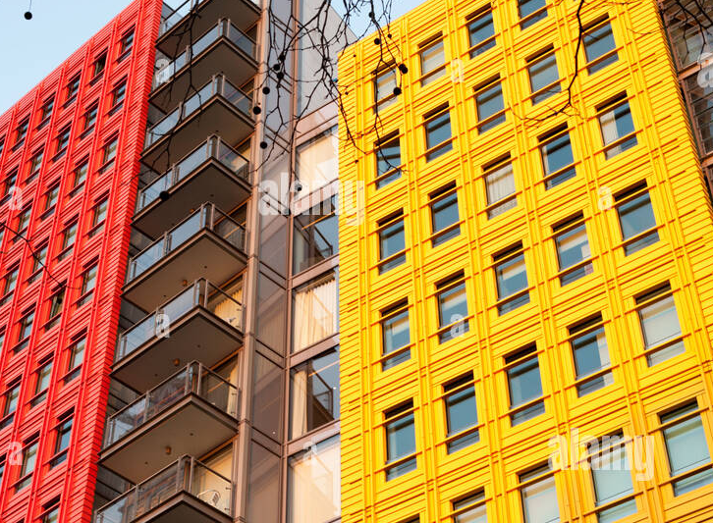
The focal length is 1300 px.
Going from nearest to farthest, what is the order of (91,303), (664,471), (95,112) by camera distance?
(664,471), (91,303), (95,112)

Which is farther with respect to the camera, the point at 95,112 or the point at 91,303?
the point at 95,112

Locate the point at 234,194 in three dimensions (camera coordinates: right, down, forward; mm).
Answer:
(-3284, -1794, 34762)

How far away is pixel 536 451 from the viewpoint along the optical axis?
2309cm

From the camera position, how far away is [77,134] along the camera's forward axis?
42.7 meters

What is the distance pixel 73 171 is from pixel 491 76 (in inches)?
637

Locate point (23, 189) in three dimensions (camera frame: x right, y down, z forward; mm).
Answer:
(-11278, -2425, 43545)

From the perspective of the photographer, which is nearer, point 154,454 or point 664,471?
point 664,471

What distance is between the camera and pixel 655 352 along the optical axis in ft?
74.8

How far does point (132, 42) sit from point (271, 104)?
689cm

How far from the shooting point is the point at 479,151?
29.3 m

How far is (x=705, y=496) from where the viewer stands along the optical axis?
20.3 m

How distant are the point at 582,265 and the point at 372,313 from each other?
5.24 metres

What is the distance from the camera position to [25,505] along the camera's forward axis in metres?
31.1

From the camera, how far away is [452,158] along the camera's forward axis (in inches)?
1173

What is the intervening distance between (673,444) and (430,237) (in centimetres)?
891

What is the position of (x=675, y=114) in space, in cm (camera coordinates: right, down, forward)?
(634, -294, 2606)

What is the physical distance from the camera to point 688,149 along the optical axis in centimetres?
2518

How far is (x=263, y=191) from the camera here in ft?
114

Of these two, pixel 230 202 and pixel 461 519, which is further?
pixel 230 202

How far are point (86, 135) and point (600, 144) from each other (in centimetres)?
2059

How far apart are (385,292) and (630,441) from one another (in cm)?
809

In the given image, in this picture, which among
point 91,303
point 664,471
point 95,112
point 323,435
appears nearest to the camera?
point 664,471
